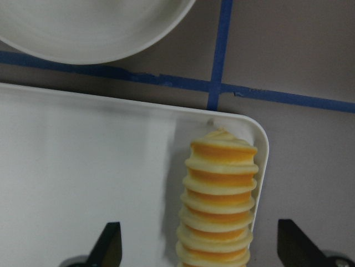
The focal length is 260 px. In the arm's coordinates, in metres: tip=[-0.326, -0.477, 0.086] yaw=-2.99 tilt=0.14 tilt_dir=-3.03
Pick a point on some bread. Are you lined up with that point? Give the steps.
Bread: pixel (219, 206)
Going straight down, the gripper lands at: (182, 193)
Offset right in the image ≈ 0.026 m
Offset up in the image ≈ -0.006 m
Image right, in the arm's axes = (cos(yaw), sin(yaw)) = (cos(-2.99), sin(-2.99)) = (-0.989, -0.151)
Image up, in the arm's axes = (-sin(yaw), cos(yaw)) = (0.151, -0.989)
Move = offset right · image right + offset up · image up = 0.026 · (-0.989, -0.151) + (-0.006) · (0.151, -0.989) = (-0.027, 0.002) m
New position = tip + move = (-0.326, -0.477) + (-0.027, 0.002) = (-0.353, -0.475) m
Length of the move = √((-0.027)² + 0.002²) = 0.027 m
Lined up (within 0.02 m)? 0.027 ≥ 0.02, so no
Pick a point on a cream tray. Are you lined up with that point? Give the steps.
Cream tray: pixel (84, 167)
Going straight down, the gripper lands at: (182, 193)
Offset right in the image ≈ -0.085 m
Offset up in the image ≈ 0.021 m
Image right, in the arm's axes = (cos(yaw), sin(yaw)) = (cos(-2.99), sin(-2.99)) = (-0.989, -0.151)
Image up, in the arm's axes = (-sin(yaw), cos(yaw)) = (0.151, -0.989)
Move = offset right · image right + offset up · image up = -0.085 · (-0.989, -0.151) + 0.021 · (0.151, -0.989) = (0.087, -0.008) m
New position = tip + move = (-0.326, -0.477) + (0.087, -0.008) = (-0.239, -0.485) m
Length of the move = √(0.087² + (-0.008)²) = 0.087 m
Lined up (within 0.02 m)? 0.087 ≥ 0.02, so no
